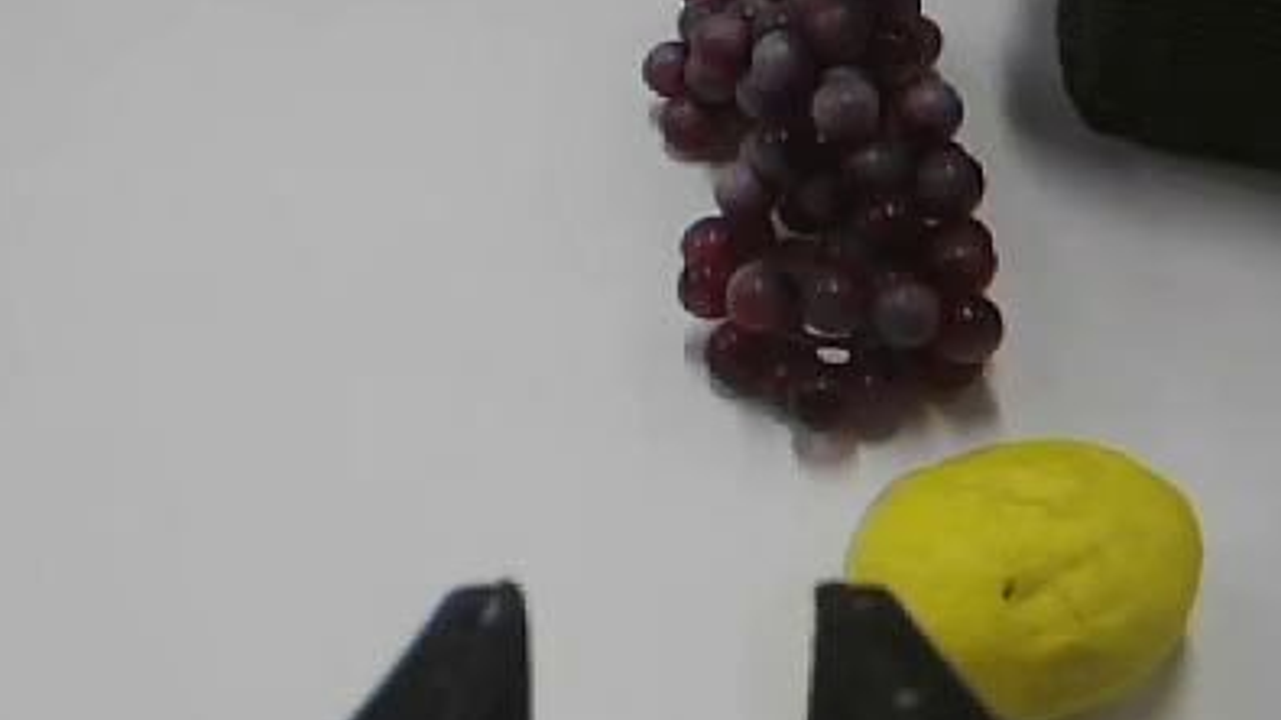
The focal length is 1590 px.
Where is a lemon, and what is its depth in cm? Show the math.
Location: (1029, 575)
Endpoints: (937, 462), (1162, 672)
Size in the image = √((1162 - 937)² + (672 - 462)²) = 308 px
Actual size ≈ 6.1 cm
Depth = focal length × actual size / size in the image = 1590 × 6.1 / 308 = 31.5 cm
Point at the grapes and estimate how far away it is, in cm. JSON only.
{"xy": [828, 212], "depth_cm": 40.0}
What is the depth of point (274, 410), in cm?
41.8
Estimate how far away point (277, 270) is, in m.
0.45
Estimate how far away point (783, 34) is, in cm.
40.9
